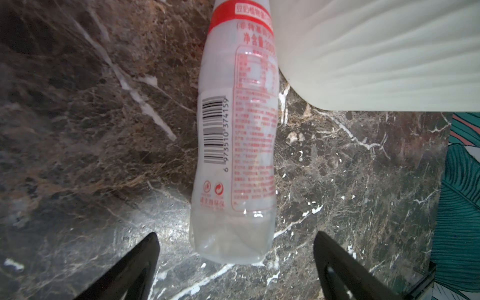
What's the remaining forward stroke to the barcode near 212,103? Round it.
Roughly 0.03 m ahead of the tips.
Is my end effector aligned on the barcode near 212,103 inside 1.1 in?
no
